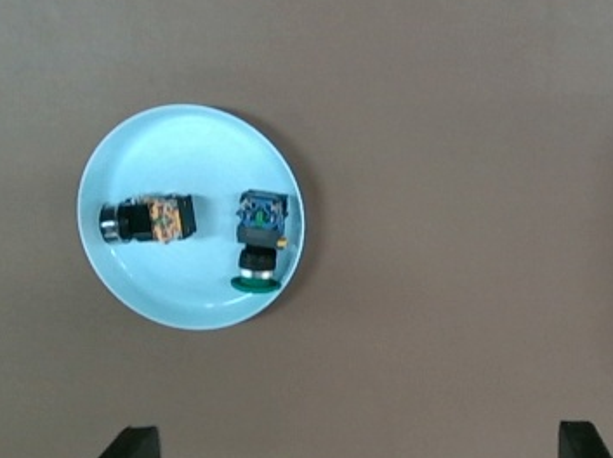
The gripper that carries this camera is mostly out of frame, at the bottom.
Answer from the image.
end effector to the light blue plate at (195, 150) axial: 38.4 centimetres.
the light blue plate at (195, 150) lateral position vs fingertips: 16.1 centimetres left.
